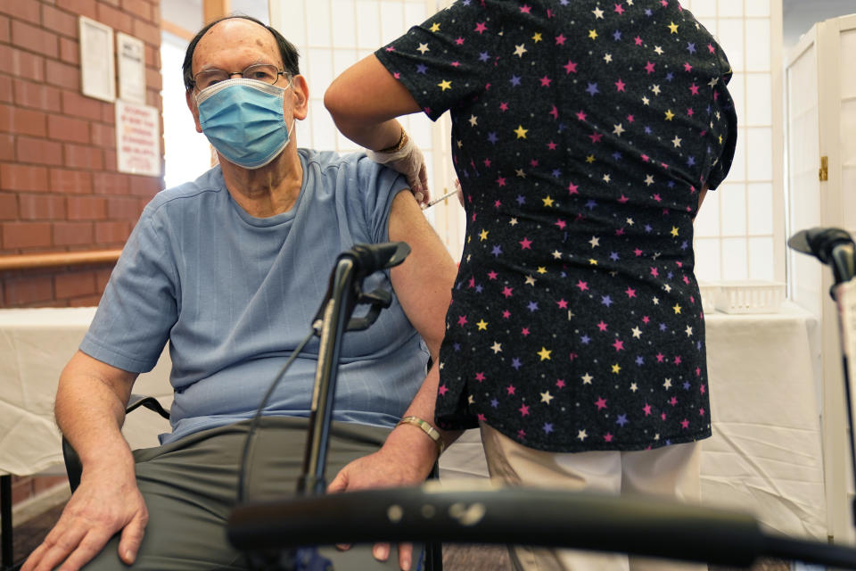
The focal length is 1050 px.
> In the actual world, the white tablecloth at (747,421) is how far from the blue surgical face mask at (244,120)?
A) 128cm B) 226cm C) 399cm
A)
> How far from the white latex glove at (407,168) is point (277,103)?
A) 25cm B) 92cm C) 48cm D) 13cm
A)
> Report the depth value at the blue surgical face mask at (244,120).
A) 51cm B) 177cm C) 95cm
B)
